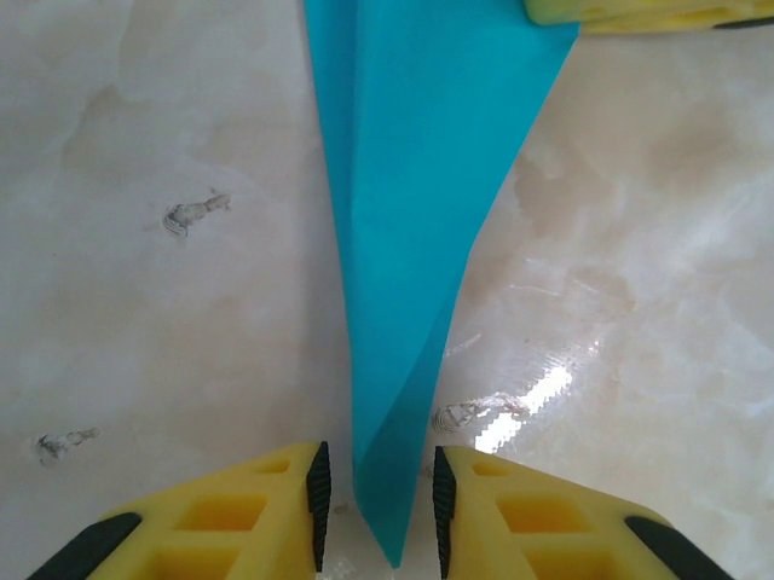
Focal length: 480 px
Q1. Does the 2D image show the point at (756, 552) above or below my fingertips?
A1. below

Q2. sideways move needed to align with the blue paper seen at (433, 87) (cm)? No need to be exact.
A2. right by 1 centimetre

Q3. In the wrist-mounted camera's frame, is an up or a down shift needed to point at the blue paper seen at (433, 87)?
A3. up

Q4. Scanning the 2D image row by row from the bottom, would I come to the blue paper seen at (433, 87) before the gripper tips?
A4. no

